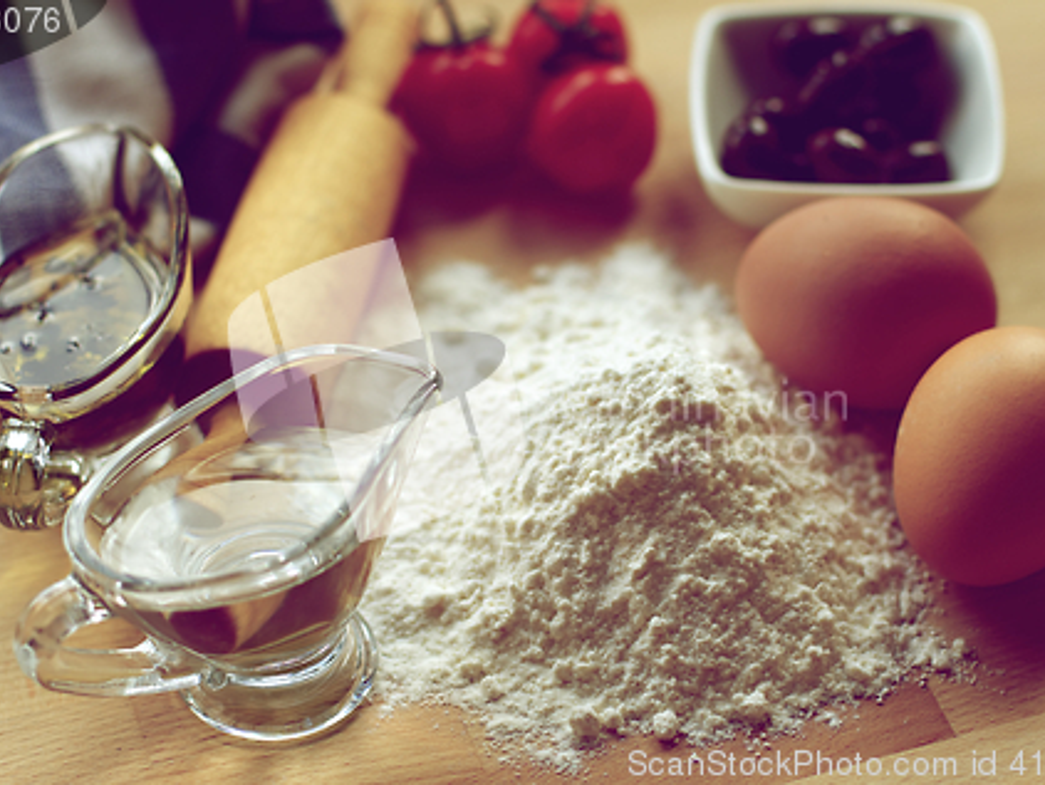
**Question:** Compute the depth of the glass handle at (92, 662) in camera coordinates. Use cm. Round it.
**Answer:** 30 cm

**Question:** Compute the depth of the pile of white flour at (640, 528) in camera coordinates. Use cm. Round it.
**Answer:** 32 cm

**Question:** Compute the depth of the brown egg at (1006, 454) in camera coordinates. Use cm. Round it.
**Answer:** 32 cm

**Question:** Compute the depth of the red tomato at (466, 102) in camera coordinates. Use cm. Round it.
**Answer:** 44 cm

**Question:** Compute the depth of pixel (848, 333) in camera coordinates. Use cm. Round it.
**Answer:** 35 cm

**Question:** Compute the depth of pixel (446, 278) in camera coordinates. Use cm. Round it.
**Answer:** 42 cm

